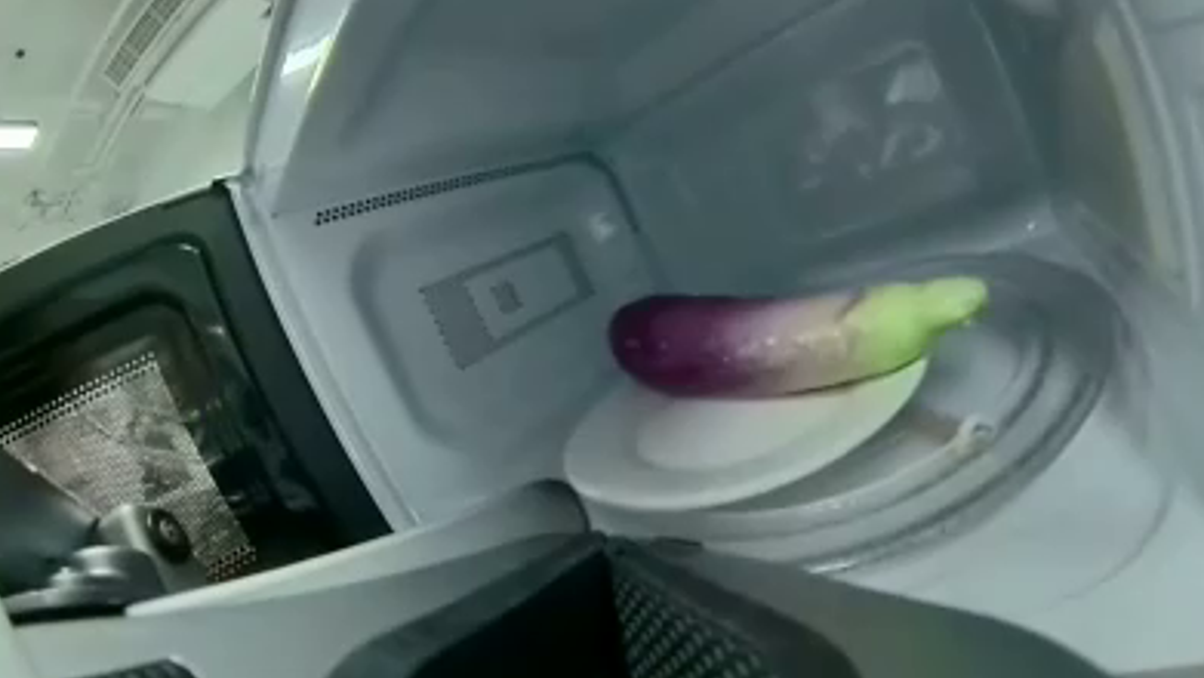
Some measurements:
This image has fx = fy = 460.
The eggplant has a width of 3.1cm.
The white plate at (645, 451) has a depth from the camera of 17.0cm.
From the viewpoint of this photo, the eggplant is 17.8cm away.
